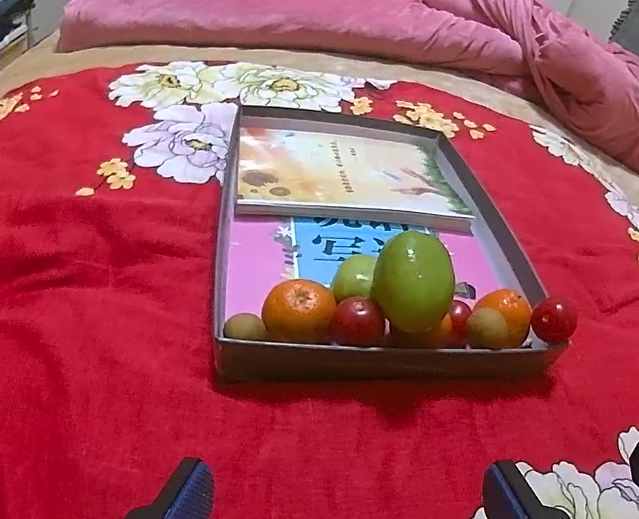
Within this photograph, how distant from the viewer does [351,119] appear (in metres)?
0.45

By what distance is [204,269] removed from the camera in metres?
0.29

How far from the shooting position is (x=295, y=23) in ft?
2.27

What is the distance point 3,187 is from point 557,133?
31.59 inches

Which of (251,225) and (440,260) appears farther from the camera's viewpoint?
(251,225)

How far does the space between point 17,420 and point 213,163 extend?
0.902 ft

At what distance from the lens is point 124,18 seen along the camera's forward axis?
25.33 inches

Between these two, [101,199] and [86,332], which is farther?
[101,199]

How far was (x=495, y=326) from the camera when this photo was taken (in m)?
0.23

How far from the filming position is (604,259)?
37.9cm

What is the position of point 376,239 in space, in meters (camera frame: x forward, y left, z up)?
(0.336, -0.044, 0.016)

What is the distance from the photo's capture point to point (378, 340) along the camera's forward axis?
22.2 cm

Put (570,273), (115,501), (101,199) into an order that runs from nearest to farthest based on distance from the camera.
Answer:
(115,501) → (101,199) → (570,273)

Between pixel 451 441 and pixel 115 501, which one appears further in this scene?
pixel 451 441

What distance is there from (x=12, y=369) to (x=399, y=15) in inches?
32.73

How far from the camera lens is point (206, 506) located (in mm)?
102

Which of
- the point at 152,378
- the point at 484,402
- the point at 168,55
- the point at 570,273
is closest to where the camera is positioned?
the point at 152,378

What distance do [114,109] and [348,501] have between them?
45.0 centimetres

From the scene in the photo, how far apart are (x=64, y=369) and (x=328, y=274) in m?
0.18

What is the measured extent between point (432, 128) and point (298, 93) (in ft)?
0.57

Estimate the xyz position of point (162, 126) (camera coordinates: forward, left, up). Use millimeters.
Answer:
(412, 160, 142)

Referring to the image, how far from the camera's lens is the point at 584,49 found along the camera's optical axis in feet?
1.98

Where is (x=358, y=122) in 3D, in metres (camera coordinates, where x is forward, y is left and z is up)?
(0.453, -0.039, 0.149)
